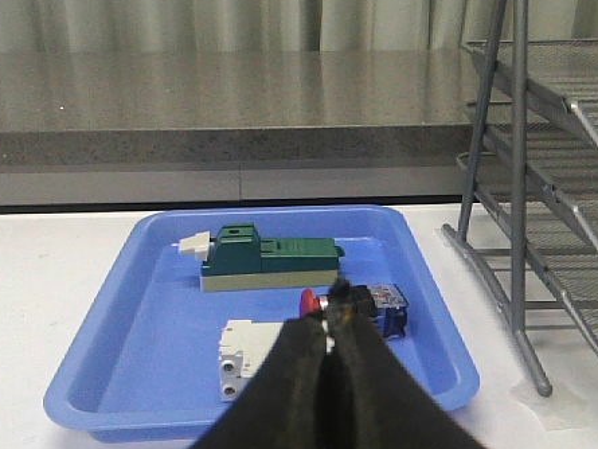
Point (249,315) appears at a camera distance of 0.532 m.
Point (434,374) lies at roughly 0.440 m from the camera.
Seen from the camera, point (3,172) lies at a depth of 0.741 m.
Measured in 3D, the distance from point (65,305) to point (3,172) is 0.253 m.
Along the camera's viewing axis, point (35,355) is 0.496 m out.
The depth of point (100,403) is 0.431 m.
